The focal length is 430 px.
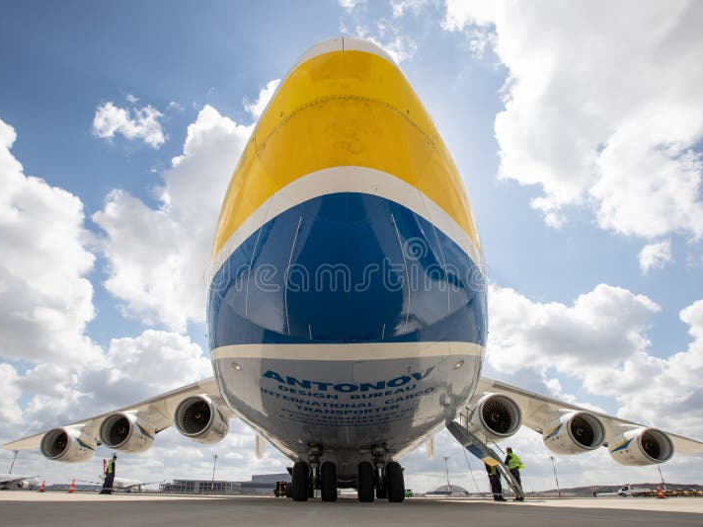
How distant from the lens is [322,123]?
4005 millimetres

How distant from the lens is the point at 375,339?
3802mm

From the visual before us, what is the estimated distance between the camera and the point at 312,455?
5425 mm

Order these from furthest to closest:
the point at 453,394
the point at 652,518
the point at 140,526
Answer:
1. the point at 453,394
2. the point at 652,518
3. the point at 140,526

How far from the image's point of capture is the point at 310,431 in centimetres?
487

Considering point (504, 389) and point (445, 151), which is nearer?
point (445, 151)

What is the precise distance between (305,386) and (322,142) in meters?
2.31

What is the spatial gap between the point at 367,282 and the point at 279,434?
2.65 m

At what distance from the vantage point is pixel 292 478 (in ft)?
19.5

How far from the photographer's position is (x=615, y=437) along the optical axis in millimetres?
8616

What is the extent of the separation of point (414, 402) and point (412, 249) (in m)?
1.71

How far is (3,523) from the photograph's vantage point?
2310mm

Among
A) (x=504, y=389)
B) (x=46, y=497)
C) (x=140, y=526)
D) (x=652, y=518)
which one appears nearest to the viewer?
(x=140, y=526)

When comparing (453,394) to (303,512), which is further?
(453,394)

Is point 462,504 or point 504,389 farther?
point 504,389

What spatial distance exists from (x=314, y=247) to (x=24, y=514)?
2.79m

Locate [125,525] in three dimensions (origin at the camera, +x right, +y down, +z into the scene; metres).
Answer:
(-1.29, 1.49, 2.45)

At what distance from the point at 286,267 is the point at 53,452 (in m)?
9.33

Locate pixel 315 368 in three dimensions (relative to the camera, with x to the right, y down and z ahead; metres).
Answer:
(-0.33, 0.96, 3.92)

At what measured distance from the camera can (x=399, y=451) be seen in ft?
19.7

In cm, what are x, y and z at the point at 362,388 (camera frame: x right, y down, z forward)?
(11, 118, 407)

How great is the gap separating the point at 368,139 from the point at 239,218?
5.12 ft

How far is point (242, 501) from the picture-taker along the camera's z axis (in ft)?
22.1
